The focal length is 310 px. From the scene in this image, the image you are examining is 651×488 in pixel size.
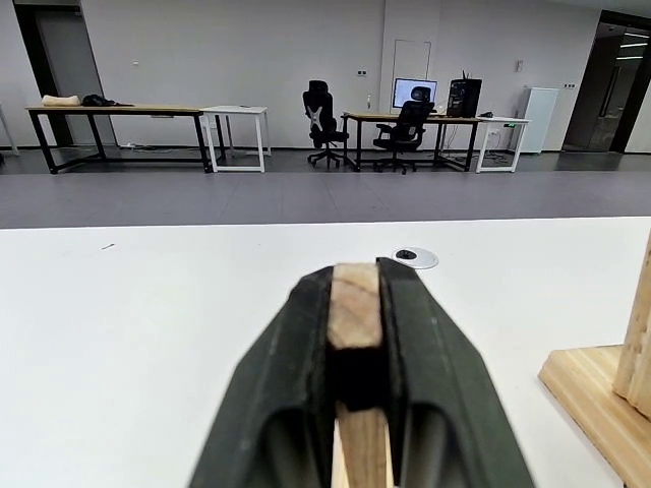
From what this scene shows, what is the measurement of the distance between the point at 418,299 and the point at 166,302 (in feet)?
0.940

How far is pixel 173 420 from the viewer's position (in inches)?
7.55

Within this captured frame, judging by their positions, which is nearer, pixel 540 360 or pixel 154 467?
pixel 154 467

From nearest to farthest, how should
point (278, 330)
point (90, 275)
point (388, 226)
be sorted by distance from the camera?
point (278, 330) → point (90, 275) → point (388, 226)

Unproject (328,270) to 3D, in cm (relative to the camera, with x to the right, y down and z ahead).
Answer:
(-0.2, 0.3, 8.5)

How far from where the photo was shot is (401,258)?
38.2 cm

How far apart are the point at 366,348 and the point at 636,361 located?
0.638ft

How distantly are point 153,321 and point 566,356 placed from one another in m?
0.325

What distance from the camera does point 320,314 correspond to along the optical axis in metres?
0.068

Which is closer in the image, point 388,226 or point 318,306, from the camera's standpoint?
point 318,306

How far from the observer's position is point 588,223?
1.636 feet

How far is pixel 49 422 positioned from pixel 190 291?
0.462 ft

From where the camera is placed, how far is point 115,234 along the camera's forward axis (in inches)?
15.96

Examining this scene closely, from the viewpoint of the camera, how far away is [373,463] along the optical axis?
8.2 centimetres

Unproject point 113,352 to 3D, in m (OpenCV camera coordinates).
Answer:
(-0.172, 0.071, 0.238)

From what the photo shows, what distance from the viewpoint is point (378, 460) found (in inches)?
3.20

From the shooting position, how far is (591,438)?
18.3 centimetres
